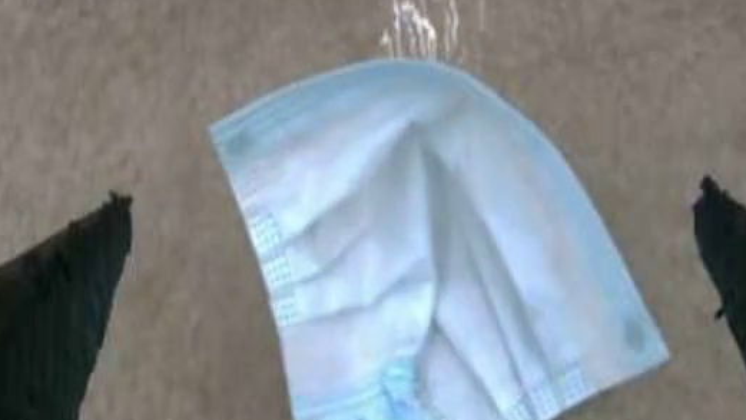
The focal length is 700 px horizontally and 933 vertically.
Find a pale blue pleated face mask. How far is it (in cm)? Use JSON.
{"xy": [430, 284], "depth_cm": 22.1}
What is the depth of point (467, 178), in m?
0.217
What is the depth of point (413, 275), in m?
0.222
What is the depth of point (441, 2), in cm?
27.0
